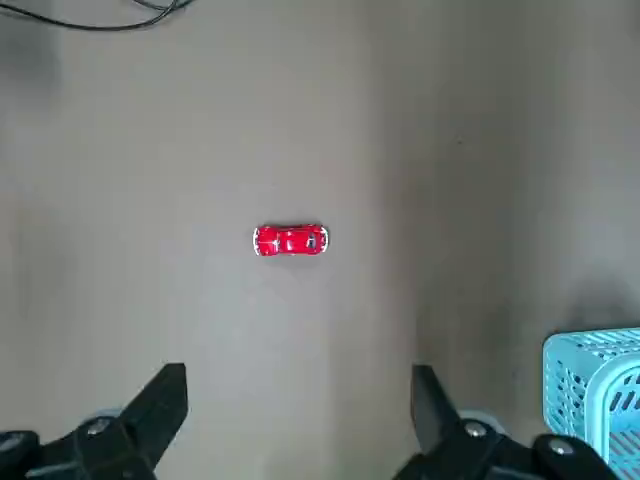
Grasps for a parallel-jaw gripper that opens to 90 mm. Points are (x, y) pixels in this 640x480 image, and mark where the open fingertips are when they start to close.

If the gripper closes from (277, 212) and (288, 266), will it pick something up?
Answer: Yes

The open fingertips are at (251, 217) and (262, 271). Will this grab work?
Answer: No

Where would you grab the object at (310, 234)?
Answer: [[290, 220], [291, 257]]

